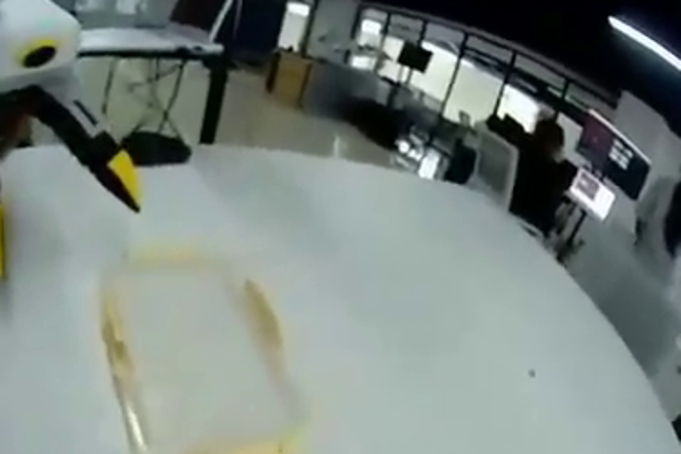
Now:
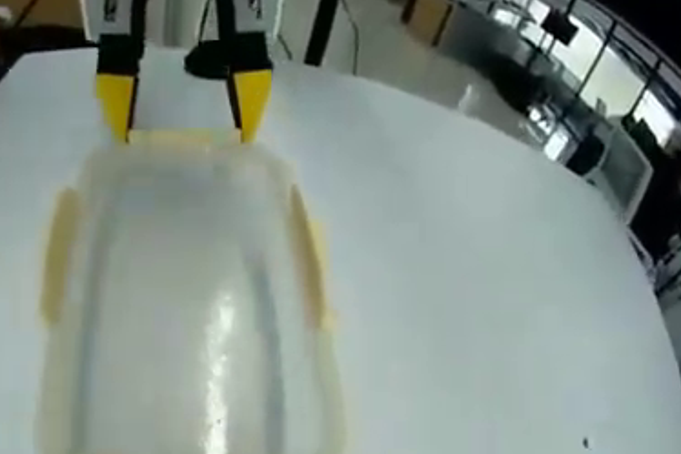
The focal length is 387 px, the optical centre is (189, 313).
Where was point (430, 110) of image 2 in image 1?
[321, 164]
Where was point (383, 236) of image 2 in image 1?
[319, 267]
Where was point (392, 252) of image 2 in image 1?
[330, 278]
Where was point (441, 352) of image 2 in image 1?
[394, 339]
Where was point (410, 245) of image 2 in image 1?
[341, 270]
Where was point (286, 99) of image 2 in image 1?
[207, 177]
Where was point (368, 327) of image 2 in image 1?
[334, 333]
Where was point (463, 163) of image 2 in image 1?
[360, 200]
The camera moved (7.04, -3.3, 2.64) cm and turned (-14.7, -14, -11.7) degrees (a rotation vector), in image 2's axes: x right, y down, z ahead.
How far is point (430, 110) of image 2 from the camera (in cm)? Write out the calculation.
Match in image 1: (321, 164)
Lens distortion: too large to triangulate
Depth by eye ≈ 42.3 cm
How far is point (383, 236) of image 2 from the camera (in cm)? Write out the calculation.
Match in image 1: (319, 267)
Lens distortion: too large to triangulate
Depth by eye ≈ 27.4 cm
